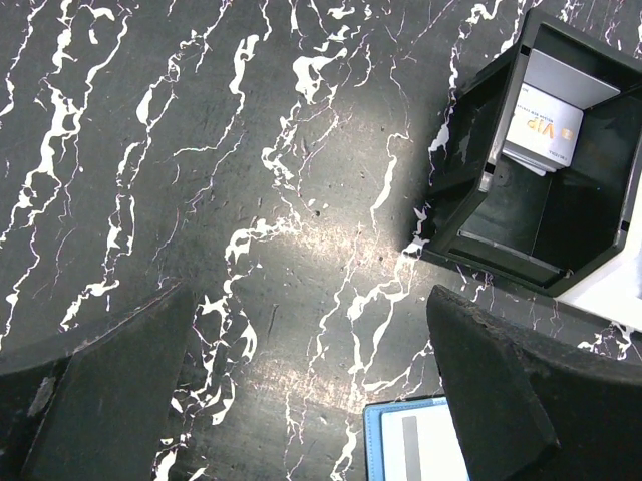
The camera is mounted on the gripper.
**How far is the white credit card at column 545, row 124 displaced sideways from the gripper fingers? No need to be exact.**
20 cm to the right

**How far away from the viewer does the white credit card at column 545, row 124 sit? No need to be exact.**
around 33 cm

